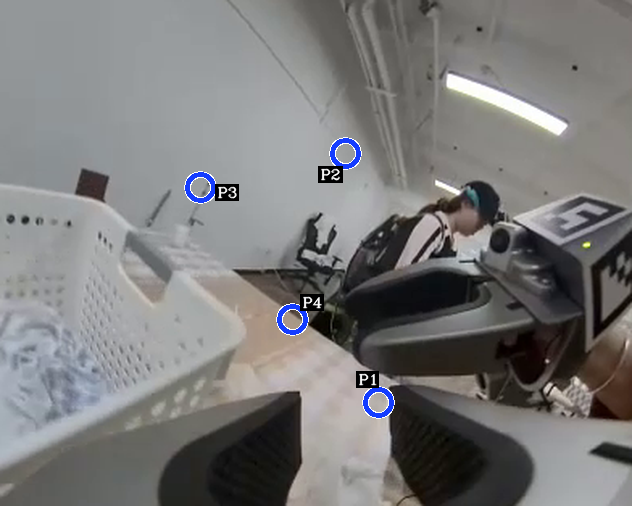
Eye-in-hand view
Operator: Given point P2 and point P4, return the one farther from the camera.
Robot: Point P2
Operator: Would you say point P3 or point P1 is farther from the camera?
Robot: Point P3
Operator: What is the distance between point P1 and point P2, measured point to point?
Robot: 3.63 meters
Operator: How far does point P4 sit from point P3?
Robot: 1.65 meters
